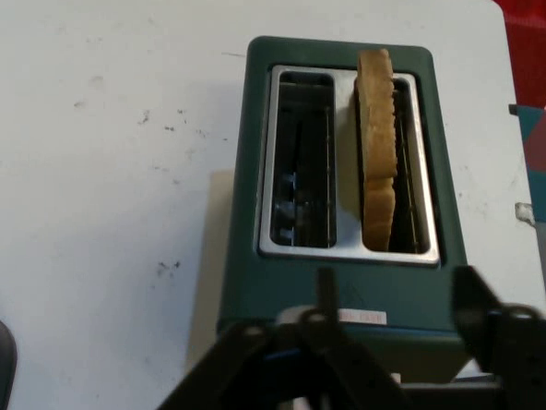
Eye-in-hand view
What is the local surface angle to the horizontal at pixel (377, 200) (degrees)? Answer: 65
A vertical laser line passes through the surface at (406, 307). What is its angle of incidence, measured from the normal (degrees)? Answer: 3
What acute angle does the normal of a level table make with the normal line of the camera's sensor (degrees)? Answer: 35
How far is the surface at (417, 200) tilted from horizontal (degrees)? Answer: 77
